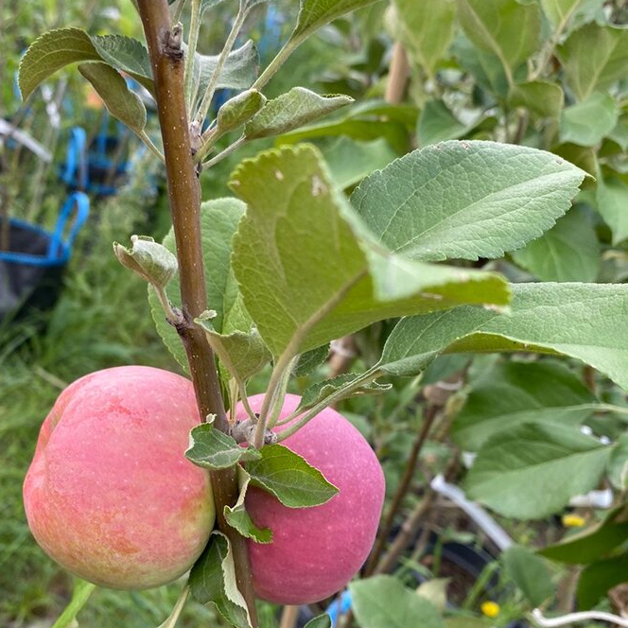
Q: What's farther from the viewpoint: the spot at pixel <381, 129> or the pink apple at <121, 480>? Format: JSON
A: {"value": "spot at pixel <381, 129>"}
Q: Tell me the distance from the viewpoint to the spot at pixel <74, 521>. In meters, please. A rough figure will do. Format: JSON
A: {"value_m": 0.43}
Q: what's the real distance the pink apple at <121, 480> to the spot at pixel <120, 566>
In meters, please. A rough figure will do. Format: JSON
A: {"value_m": 0.03}
Q: Looking at this photo, is the spot at pixel <574, 19> or the spot at pixel <120, 566> farther from where the picture was taken? Format: JSON
A: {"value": "spot at pixel <574, 19>"}
